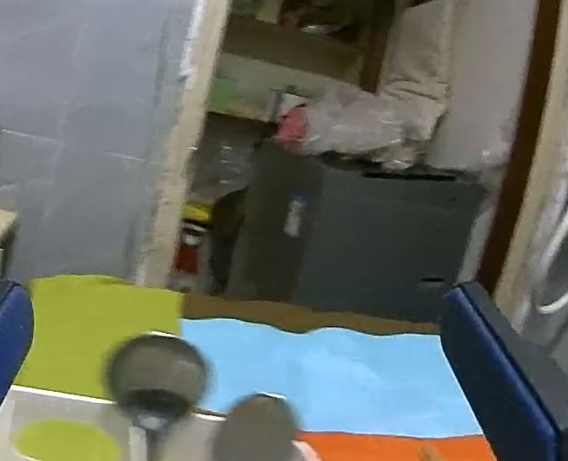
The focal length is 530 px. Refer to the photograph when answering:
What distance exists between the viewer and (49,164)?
0.730 meters

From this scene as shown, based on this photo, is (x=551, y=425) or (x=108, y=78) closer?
(x=551, y=425)

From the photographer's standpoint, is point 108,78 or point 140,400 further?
point 108,78

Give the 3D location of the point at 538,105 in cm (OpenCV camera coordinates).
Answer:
(53.9, -24.1, 100.4)

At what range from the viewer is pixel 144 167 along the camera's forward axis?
0.773 m

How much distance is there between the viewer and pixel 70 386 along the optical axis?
370 mm

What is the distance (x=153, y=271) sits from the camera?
826 mm

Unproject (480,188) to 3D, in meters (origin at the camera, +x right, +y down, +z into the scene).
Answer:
(0.541, -0.099, 1.395)

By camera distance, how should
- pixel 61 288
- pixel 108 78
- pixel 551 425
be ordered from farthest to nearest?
pixel 108 78 → pixel 61 288 → pixel 551 425

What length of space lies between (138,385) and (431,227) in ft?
4.123

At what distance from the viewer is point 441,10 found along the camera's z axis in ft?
5.364

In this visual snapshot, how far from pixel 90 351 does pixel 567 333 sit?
97.3 centimetres

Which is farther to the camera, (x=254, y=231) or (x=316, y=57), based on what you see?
(x=316, y=57)

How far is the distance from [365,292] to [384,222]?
0.188 meters

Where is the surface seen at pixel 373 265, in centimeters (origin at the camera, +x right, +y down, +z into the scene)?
(22.7, 9.1, 134.1)

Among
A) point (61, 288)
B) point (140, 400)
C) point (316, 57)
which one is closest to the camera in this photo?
point (140, 400)

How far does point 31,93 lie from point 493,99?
4.000 feet

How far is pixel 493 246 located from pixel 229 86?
3.987ft

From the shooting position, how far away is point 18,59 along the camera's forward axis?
2.204ft

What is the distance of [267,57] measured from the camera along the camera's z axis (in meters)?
2.061

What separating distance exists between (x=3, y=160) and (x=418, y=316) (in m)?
1.132

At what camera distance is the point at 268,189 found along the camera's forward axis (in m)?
1.545

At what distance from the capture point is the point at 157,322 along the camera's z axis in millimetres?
518
